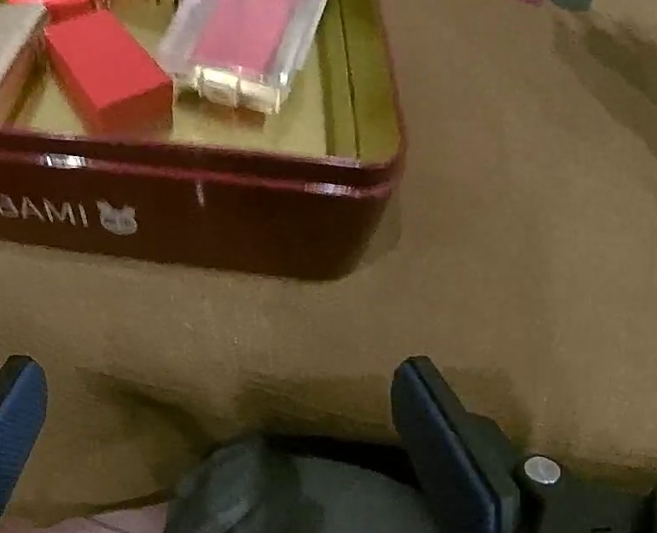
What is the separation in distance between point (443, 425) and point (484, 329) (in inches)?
3.18

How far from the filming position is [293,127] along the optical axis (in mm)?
190

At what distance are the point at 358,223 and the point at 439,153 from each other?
77mm

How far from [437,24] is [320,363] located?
19.4 centimetres

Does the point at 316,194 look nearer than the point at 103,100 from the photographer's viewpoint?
Yes

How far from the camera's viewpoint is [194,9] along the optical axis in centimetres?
18.5

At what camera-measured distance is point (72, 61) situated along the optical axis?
0.540 ft

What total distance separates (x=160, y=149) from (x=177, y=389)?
0.073 metres

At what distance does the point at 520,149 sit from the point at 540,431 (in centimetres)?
11.7

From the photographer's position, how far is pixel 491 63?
0.795ft

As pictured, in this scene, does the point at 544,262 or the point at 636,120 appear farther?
the point at 636,120

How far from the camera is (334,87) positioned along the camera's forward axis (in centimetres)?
19.4

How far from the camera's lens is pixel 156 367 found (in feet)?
0.475

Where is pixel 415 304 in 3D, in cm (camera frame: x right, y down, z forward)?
(2.8, 1.2, 16.4)

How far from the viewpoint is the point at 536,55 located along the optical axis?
257 millimetres

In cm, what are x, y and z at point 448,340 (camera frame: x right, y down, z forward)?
(3.8, 2.3, 16.0)

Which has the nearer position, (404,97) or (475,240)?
(475,240)

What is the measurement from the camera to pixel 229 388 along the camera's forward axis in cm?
14.9

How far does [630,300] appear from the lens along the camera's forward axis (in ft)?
0.603

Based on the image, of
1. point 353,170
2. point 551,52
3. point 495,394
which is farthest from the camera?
point 551,52

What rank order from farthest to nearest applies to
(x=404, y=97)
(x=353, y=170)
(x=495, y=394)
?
(x=404, y=97), (x=495, y=394), (x=353, y=170)

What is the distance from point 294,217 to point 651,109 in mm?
253

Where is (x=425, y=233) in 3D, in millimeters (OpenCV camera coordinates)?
(34, -11, 178)
